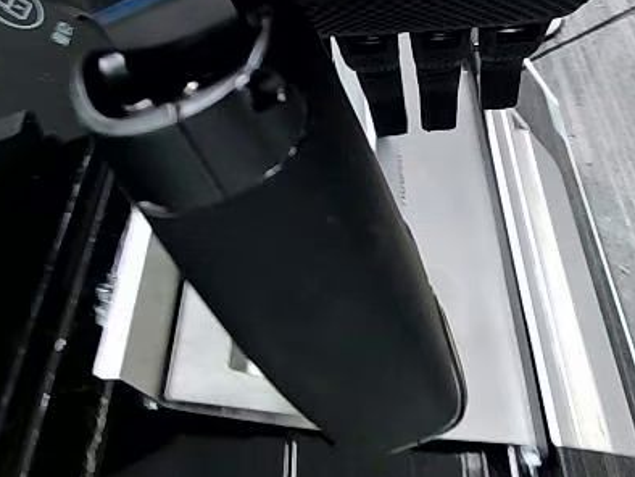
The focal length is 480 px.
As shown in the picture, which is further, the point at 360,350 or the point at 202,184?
the point at 360,350

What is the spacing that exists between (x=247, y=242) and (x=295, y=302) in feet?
0.04

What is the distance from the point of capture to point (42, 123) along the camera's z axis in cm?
17.0

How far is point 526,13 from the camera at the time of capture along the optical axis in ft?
0.22

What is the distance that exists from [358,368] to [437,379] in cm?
2.3

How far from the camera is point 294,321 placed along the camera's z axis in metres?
0.08

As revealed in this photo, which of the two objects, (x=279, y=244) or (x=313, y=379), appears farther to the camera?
(x=313, y=379)

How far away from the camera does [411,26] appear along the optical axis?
0.07m

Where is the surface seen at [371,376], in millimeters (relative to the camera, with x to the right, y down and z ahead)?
(10, 25, 91)

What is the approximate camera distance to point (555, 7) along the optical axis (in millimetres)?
64

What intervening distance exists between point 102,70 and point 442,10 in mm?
46

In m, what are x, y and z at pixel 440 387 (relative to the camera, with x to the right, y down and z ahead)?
(0.026, 0.032, 0.104)

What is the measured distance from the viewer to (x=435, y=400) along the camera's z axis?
105 mm

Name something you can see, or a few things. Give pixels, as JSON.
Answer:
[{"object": "round pale symbol", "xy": [10, 0]}]

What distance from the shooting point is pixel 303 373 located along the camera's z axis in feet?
0.29

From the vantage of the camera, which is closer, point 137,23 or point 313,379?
point 137,23

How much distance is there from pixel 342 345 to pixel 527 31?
0.234 ft

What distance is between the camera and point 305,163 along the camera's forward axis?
0.06 m
